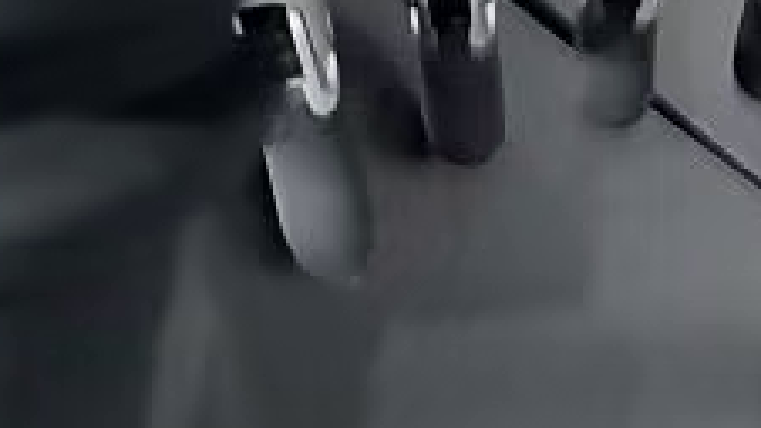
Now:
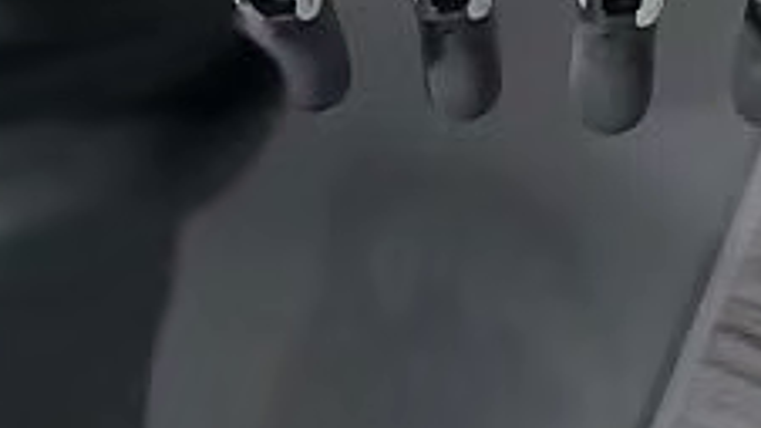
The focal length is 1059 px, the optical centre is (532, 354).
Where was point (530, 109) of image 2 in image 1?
out of view
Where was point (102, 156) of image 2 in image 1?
on the gripper
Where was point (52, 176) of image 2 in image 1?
on the gripper
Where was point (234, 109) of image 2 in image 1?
on the gripper
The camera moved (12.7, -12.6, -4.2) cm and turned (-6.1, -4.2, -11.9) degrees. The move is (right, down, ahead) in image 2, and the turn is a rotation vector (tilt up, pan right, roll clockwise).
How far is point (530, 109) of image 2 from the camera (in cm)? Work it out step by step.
In image 1: out of view, so can't triangulate
Depth: about 30.9 cm
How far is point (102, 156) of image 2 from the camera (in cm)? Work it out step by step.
In image 1: it moves with the camera, so can't triangulate
Depth: about 6.6 cm
